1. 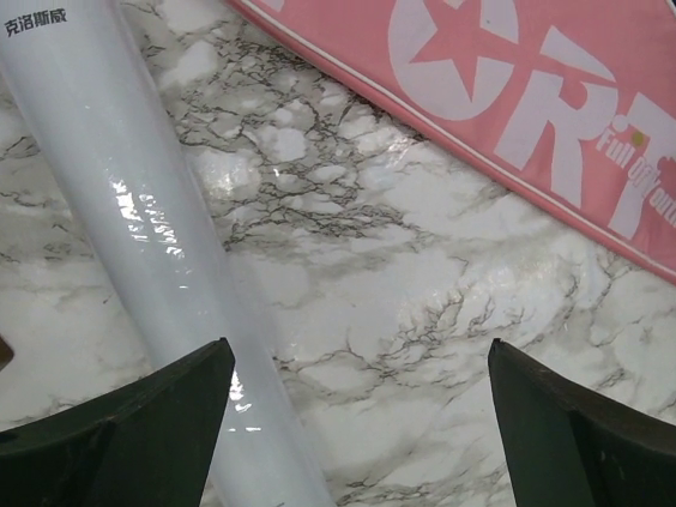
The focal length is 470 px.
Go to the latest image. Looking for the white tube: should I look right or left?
Left
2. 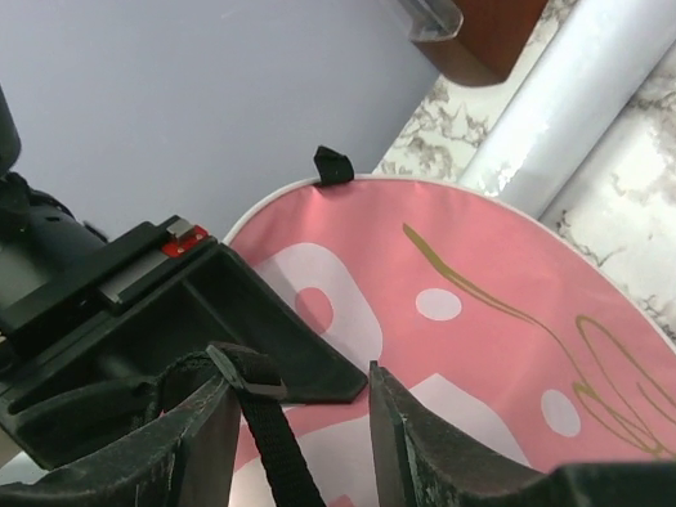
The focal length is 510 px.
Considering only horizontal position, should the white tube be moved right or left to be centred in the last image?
Left
